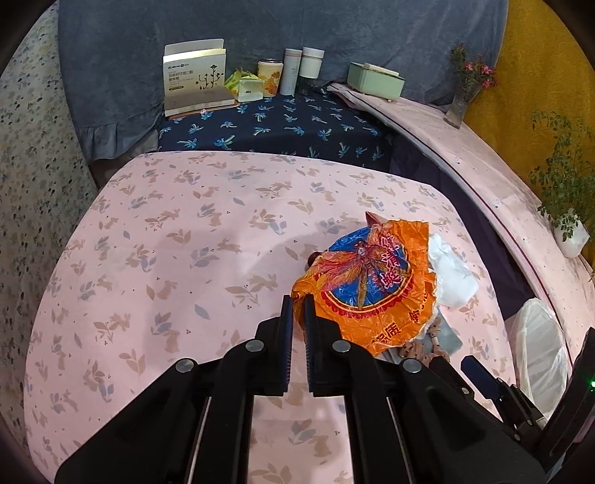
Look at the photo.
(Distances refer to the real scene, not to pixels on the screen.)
**Question:** Kindly provide the distance between the point at [220, 148] and the point at [376, 318].
**Answer:** About 45.9 cm.

**Question:** Point to the pink leaf-print tabletop, then give the depth in cm. Don't guess: give "None" if it isn't shown.
**Answer:** [179, 261], 23.1 cm

**Question:** Point to the crumpled orange plastic bag, then give the depth in cm. Don't guess: give "None" if it isn't shown.
**Answer:** [368, 287], 14.9 cm

